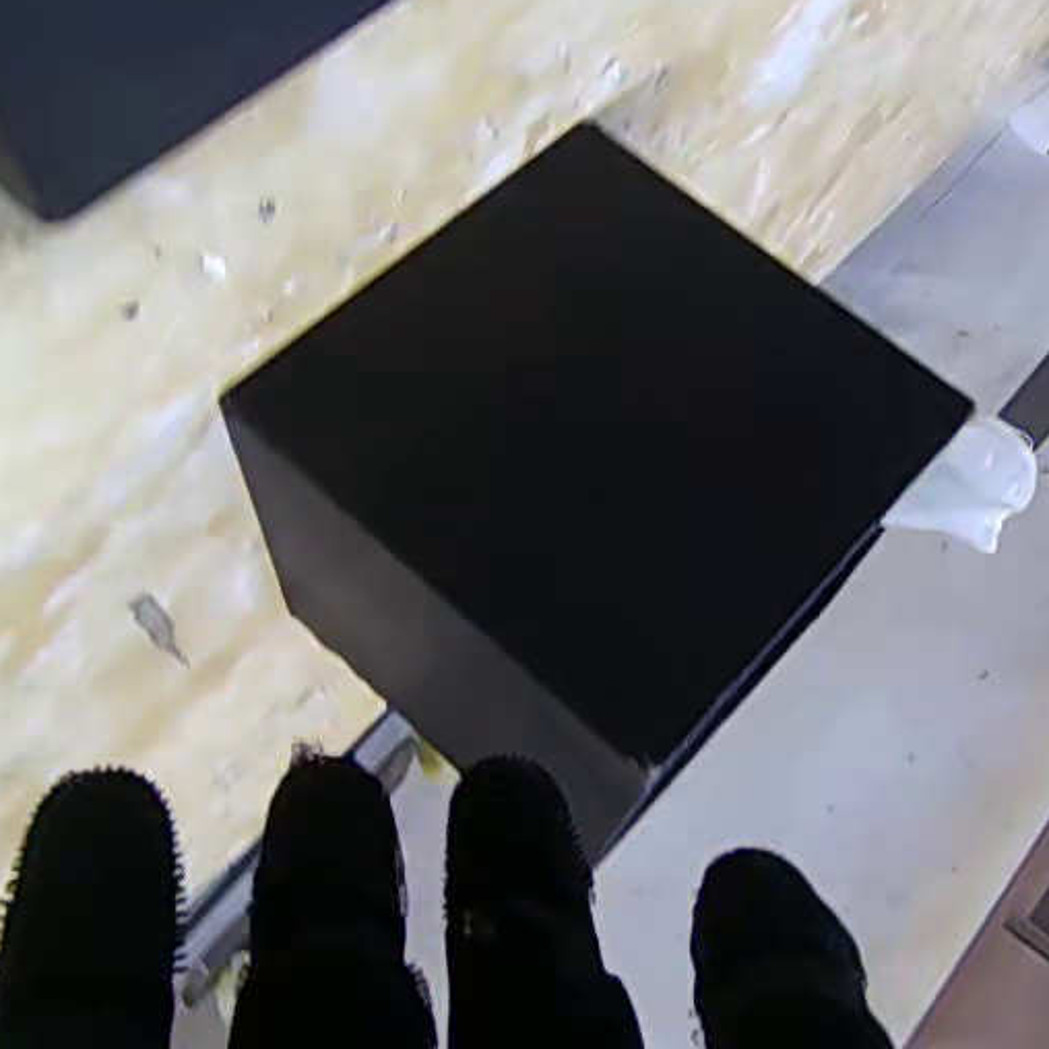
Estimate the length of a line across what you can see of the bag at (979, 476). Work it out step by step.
Physical size ≈ 3.7 cm
Opposite edges: (939, 533), (1015, 428)
Size in the image = √((1015 − 939)² + (533 − 428)²) = 130 px
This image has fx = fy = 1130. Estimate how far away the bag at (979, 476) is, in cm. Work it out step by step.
Depth = focal length × physical size ÷ size in the image = 1130 × 3.7 ÷ 130 = 32.2 cm
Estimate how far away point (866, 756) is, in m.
0.64
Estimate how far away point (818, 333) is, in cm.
31.5
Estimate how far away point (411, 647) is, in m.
0.33
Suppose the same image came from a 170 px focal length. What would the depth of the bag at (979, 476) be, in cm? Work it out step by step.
Depth = focal length × physical size ÷ size in the image = 170 × 3.7 ÷ 130 = 4.8 cm
